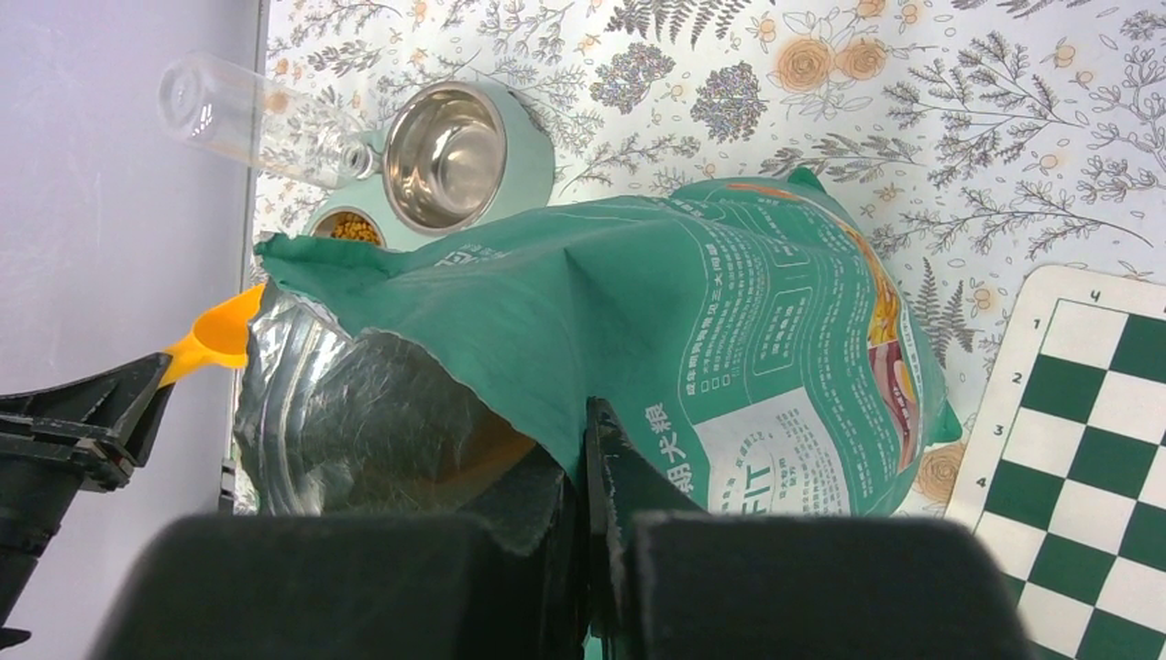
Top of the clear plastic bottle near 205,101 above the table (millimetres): 217
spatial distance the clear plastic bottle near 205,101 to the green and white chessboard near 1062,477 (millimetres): 629
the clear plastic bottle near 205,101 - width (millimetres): 68
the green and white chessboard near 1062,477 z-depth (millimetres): 384
